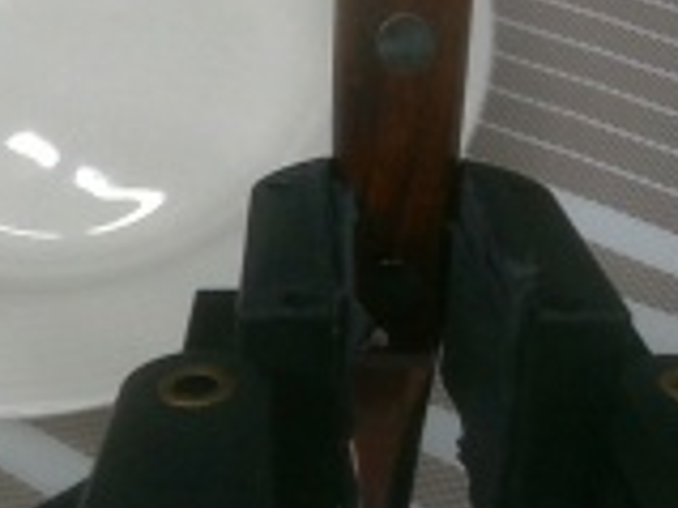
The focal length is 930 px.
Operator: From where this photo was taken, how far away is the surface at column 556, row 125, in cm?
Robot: Estimated at 25.2 centimetres.
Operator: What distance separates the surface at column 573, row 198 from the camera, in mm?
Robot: That's 241 millimetres.
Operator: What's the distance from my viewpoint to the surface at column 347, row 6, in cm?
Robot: 8.8 centimetres from the camera.
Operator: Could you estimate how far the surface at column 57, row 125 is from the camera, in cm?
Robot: That's 24.8 centimetres.
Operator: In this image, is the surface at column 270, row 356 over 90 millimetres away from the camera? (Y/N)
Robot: N
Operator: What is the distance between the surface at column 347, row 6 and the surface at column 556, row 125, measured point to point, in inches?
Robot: Straight line: 6.9 inches.
